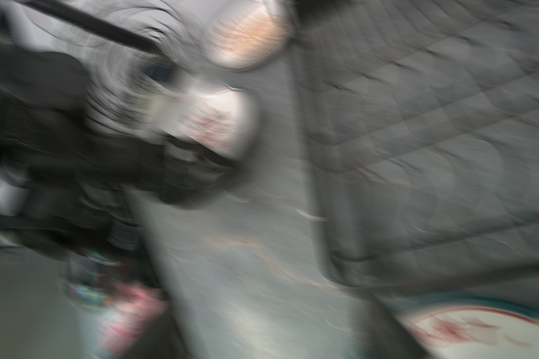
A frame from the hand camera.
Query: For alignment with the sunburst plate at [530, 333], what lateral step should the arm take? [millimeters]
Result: It comes to 182 mm right.
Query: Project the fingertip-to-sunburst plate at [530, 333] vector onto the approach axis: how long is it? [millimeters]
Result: 46 mm more.
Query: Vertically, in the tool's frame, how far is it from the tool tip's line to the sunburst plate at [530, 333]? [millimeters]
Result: Around 94 mm down, I think.
